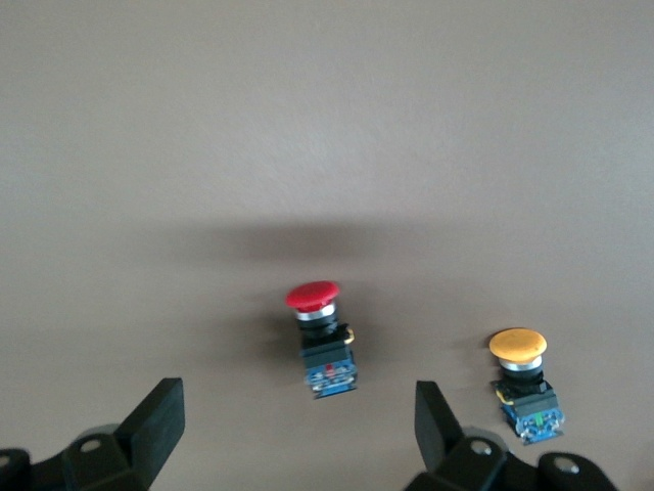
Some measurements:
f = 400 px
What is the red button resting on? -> The red button is lying on a plain, light grey surface.
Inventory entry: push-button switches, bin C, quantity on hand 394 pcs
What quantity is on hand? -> 394 pcs
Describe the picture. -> Two push buttons, one with a red cap and one with a yellow-orange cap, lie on a plain grey surface with black gripper fingers at the bottom edge.
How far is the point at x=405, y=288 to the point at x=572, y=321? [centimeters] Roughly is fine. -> Best guess: 14 cm.
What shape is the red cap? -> Round, like a mushroom
